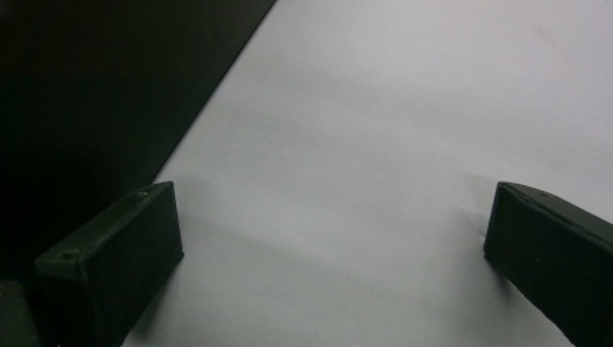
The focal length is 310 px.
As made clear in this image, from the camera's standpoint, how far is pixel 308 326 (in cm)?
8.9

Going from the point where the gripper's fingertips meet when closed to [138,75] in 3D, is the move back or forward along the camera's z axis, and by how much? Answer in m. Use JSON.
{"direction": "back", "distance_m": 0.024}

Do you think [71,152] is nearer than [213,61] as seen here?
Yes

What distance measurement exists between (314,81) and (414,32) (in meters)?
0.058

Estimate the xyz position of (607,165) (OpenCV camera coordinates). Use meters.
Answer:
(0.110, -0.003, 0.113)

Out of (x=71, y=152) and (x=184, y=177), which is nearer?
(x=71, y=152)

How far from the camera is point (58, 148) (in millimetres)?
72

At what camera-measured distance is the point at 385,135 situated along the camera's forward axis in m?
0.123

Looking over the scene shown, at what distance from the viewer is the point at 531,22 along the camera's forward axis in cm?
15.1

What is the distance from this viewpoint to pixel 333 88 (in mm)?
134

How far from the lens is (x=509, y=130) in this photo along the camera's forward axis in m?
0.122

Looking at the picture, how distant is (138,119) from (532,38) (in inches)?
6.77

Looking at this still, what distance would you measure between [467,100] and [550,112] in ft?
0.106

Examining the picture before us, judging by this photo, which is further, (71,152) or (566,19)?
(566,19)

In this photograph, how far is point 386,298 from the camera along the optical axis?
3.64 inches

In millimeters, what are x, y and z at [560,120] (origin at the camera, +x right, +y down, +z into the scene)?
(102, -21, 124)

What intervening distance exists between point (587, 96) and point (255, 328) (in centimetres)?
15.8

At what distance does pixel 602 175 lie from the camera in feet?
0.364

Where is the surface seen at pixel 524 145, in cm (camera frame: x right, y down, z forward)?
(8.3, -1.1, 11.9)

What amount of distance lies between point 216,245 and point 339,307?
0.141 feet

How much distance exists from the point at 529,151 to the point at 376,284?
0.079 meters

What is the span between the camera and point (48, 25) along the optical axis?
0.198 feet

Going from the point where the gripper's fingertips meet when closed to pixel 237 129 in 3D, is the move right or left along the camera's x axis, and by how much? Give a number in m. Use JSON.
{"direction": "left", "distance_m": 0.036}

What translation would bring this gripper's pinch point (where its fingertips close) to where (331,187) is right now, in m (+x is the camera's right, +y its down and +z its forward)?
(0.000, -0.004, -0.001)

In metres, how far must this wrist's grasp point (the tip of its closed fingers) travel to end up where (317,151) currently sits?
0.019
